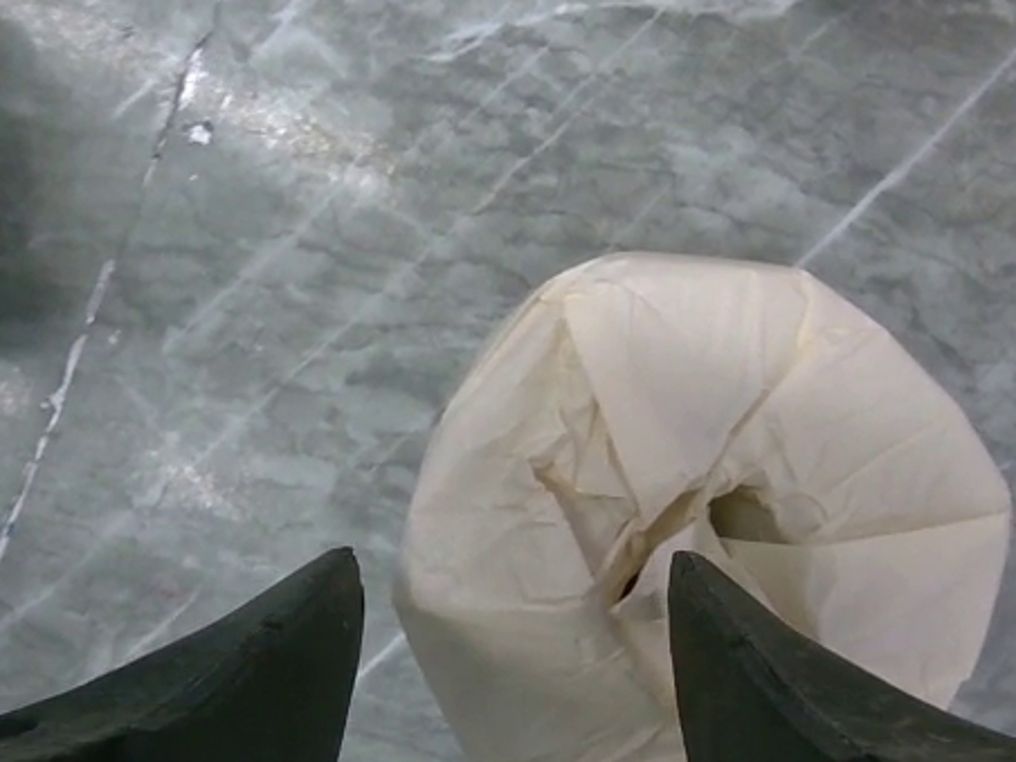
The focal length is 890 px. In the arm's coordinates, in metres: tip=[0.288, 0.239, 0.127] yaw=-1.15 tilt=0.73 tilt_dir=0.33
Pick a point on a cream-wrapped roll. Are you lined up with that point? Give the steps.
Cream-wrapped roll: at (668, 403)
Going straight down, the gripper lands at: (511, 574)
Gap right in the picture ≈ 0.026 m
Gap up in the picture ≈ 0.029 m
Picture right, in the arm's axes = (cos(yaw), sin(yaw)) = (cos(-1.15), sin(-1.15)) = (0.408, -0.913)
Picture up, in the arm's axes = (-sin(yaw), cos(yaw)) = (0.913, 0.408)
Move = gap right × picture right + gap up × picture up = 0.026 × (0.408, -0.913) + 0.029 × (0.913, 0.408) = (0.037, -0.012) m
New position = tip + move = (0.288, 0.239) + (0.037, -0.012) = (0.325, 0.227) m
Length of the move = √(0.037² + (-0.012)²) = 0.039 m
Lined up (within 0.02 m)? 0.039 ≥ 0.02, so no
